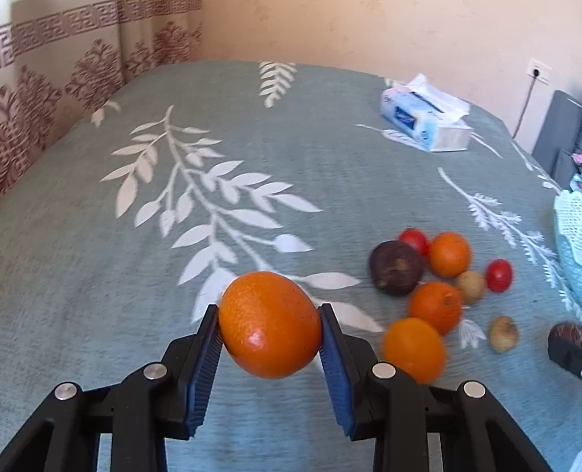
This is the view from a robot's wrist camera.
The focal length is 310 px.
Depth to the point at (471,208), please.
30.9 centimeters

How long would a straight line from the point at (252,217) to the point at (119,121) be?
25.0 centimeters

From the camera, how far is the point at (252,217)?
25.7 centimeters

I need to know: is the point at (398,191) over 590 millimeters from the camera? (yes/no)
No

